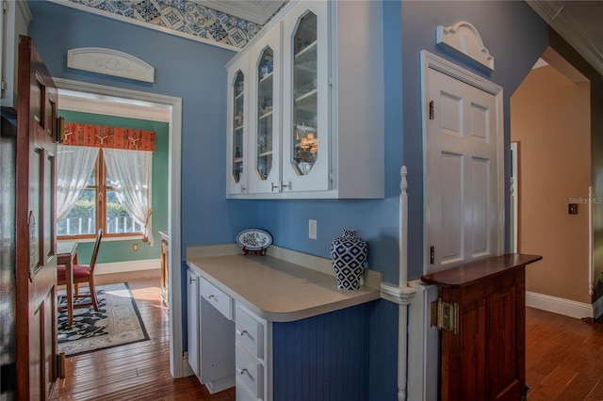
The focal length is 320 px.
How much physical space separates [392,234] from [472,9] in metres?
1.43

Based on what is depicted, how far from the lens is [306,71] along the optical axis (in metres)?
1.69

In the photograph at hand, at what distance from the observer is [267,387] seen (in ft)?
4.42

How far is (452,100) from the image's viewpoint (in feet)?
5.69

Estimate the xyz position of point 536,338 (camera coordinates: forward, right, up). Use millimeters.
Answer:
(2912, 2138, -1255)

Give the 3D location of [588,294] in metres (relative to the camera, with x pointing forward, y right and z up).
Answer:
(3.31, 2.97, -0.97)

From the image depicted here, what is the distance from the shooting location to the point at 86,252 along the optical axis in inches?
197

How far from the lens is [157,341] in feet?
9.63

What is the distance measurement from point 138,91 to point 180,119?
0.31 metres

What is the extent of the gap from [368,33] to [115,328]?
11.3 feet

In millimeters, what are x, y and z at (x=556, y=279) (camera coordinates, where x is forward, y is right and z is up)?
(3557, 2831, -874)

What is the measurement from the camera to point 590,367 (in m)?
2.41

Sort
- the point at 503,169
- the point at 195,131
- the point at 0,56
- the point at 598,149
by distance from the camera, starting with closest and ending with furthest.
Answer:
the point at 0,56
the point at 503,169
the point at 195,131
the point at 598,149

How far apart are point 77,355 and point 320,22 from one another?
311 cm

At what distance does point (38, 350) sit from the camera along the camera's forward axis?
153cm

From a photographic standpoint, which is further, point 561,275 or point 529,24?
point 561,275

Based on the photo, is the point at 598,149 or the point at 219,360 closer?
the point at 219,360

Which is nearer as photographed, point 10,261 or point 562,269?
point 10,261

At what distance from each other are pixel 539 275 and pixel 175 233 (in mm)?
3936

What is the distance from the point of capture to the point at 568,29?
2.68 m

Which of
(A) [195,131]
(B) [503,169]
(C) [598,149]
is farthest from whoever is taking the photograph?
(C) [598,149]

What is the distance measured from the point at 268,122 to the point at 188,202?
35.9 inches

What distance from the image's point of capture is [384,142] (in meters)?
1.58
